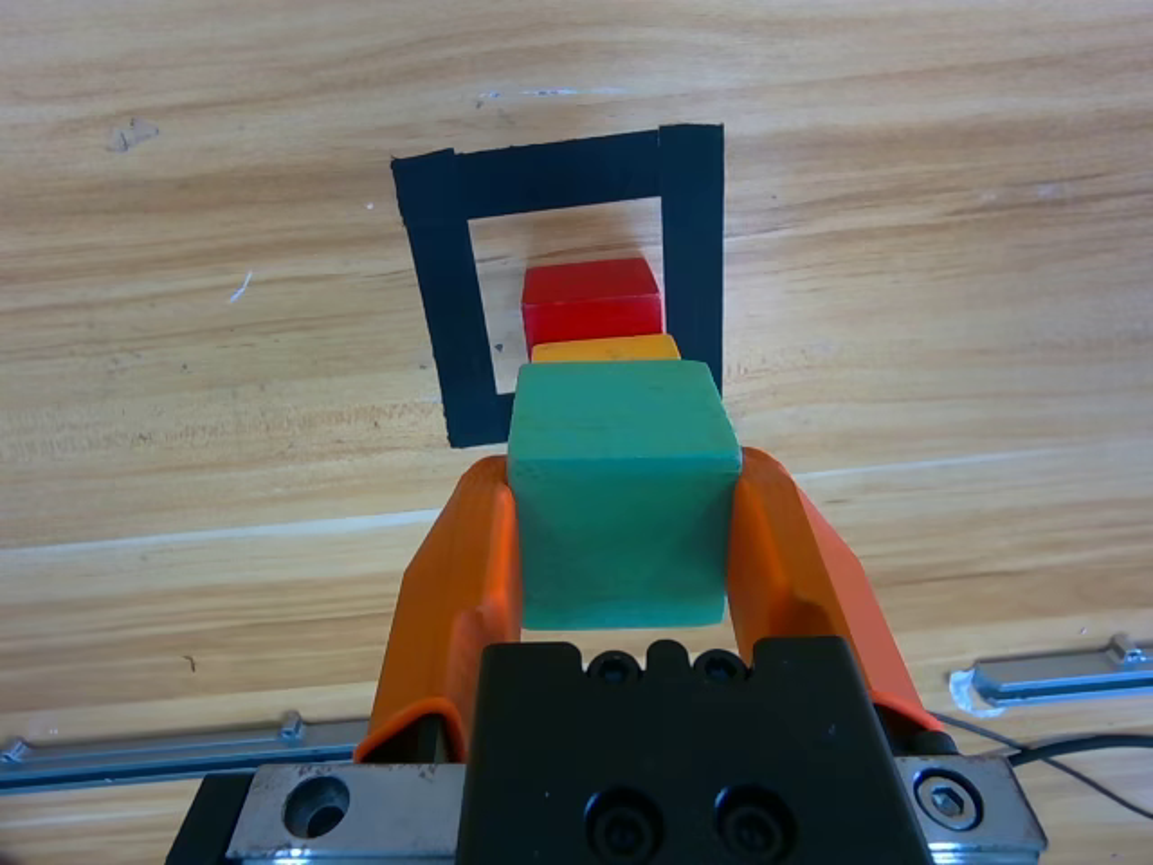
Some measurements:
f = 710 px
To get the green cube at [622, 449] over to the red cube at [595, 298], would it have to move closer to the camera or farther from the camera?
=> farther
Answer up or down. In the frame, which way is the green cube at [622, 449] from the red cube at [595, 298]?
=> down
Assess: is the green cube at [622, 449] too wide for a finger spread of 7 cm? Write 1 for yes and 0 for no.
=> 0
